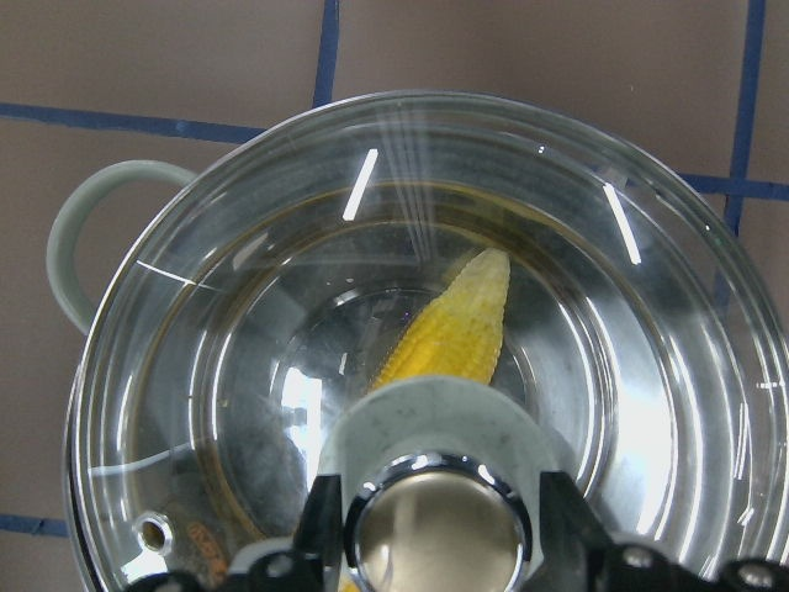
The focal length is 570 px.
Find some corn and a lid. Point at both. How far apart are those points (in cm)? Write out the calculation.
Corn: at (453, 339), depth ≈ 23.7 cm
Lid: at (259, 307), depth ≈ 25.6 cm
Difference across the image ≈ 8.6 cm
Depth difference = 25.6 - 23.7 = 1.9 cm
Distance = √(difference across the image² + depth difference²) = √(8.6² + 1.9²) = 8.8 cm
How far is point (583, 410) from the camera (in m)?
0.26
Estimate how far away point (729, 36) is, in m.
0.32
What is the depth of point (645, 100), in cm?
32.3
